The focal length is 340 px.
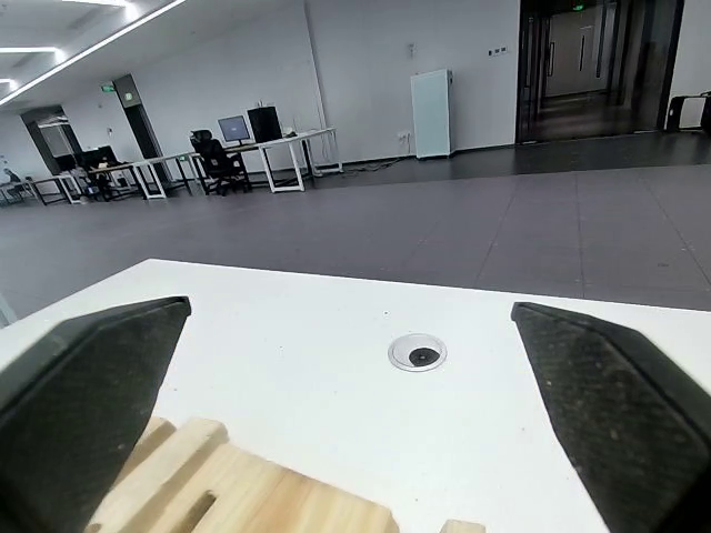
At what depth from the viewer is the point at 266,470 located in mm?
213

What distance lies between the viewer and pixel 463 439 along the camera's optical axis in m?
0.24

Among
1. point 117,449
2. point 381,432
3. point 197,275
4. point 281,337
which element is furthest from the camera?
point 197,275

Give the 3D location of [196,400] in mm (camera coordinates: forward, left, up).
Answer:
(319, 150, -109)

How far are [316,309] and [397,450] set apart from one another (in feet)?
0.74

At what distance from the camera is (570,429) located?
0.240ft

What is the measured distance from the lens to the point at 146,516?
200mm

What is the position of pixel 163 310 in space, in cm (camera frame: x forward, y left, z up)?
(8.7, 4.9, -0.7)

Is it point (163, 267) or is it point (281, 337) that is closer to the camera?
point (281, 337)

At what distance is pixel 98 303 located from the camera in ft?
1.89

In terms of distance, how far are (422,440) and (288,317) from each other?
0.769ft

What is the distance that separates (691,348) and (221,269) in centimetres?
63.0

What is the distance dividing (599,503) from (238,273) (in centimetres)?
57.8

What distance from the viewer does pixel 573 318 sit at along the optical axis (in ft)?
0.24

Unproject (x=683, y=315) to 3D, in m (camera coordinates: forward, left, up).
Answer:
(0.310, -0.305, -0.029)

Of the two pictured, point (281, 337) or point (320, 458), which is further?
point (281, 337)

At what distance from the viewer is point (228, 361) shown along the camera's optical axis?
366mm

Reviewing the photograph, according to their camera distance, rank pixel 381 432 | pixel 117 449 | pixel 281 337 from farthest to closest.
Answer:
pixel 281 337
pixel 381 432
pixel 117 449

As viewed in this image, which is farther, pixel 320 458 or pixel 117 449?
pixel 320 458

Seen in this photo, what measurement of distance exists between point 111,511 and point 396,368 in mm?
226

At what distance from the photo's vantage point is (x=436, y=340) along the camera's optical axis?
33.6cm

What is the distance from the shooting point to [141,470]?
230mm

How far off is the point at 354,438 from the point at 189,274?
0.49 metres
